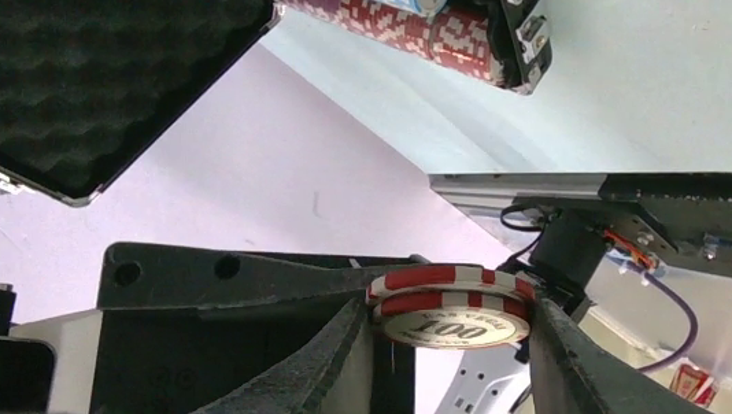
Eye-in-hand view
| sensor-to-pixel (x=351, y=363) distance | 0.10m |
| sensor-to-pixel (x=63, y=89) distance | 0.41m |
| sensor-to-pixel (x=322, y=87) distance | 0.74m |
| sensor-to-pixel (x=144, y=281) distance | 0.20m |
